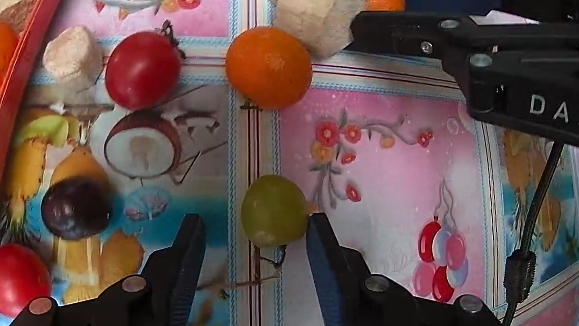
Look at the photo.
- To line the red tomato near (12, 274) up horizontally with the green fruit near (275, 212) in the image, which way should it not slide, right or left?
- Left
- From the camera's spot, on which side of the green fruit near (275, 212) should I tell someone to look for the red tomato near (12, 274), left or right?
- Left
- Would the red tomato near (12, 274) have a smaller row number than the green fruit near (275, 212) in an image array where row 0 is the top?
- No
